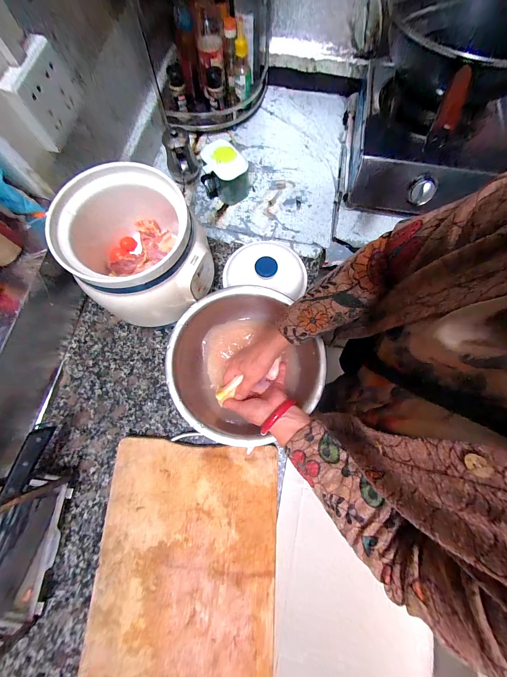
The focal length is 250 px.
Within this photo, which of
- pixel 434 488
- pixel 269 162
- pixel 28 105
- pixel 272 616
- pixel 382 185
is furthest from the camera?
pixel 269 162

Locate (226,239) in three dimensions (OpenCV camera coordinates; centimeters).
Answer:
(-6.6, -23.8, 59.8)

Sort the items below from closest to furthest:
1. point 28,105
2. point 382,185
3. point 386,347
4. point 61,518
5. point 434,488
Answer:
point 434,488 → point 386,347 → point 28,105 → point 61,518 → point 382,185

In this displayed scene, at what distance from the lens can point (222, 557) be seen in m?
0.429

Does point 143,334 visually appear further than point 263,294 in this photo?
Yes

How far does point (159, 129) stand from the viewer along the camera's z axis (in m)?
0.645

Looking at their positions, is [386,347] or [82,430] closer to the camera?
[386,347]

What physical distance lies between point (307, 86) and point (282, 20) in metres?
0.147

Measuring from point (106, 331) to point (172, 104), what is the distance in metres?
0.611

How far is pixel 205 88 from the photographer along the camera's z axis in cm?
63.8

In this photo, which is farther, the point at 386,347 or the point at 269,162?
the point at 269,162

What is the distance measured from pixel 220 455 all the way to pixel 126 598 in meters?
0.259

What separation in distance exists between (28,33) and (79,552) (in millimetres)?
801

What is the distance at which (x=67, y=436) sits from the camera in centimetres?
47.9

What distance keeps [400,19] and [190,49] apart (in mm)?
513

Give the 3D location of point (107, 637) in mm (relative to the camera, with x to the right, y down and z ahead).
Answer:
(-227, 462, 382)

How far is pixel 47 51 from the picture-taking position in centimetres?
36.0

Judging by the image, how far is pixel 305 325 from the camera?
15.11 inches

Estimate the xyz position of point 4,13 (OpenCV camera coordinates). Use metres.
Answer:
(-0.316, -0.411, 0.314)

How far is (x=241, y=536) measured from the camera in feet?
1.399

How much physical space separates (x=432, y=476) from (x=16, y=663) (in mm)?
675

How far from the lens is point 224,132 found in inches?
27.92

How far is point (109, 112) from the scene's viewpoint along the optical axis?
528 millimetres
